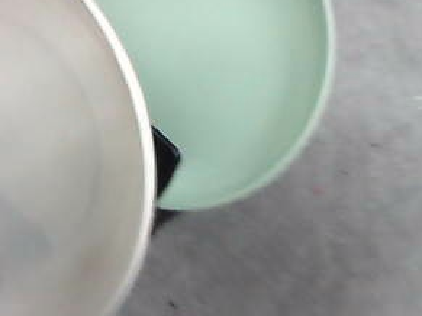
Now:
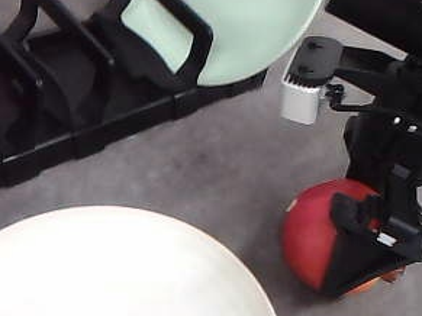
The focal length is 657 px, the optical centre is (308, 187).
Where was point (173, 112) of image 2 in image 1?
hidden
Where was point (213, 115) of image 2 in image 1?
[175, 239]
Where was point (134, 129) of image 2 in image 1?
hidden
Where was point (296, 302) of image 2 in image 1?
out of view
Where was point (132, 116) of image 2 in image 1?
hidden
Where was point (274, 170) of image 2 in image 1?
[259, 309]
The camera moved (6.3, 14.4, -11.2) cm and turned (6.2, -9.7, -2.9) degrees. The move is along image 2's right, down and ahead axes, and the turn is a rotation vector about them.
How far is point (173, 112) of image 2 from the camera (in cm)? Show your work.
Same point in image 1: hidden, so can't triangulate
Depth by eye ≈ 53.6 cm
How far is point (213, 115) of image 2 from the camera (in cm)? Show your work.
Same point in image 1: (175, 239)
Lens distortion: small
Corrected for the turn = (175, 239) rotated by (-6.2, 9.7, 2.9) degrees = (283, 306)
Disparity in y = 306 - 115 = 191 px
Pixels from centre = 306 - 187 = 119 px
Depth = (focal length * move down - pixels from centre * move ahead) / disparity = (657 * 14.4 - 119 * (-11.2)) / 191 = (9460.8 - (-1332.8)) / 191 = 10793.6 / 191 = 56.5 cm
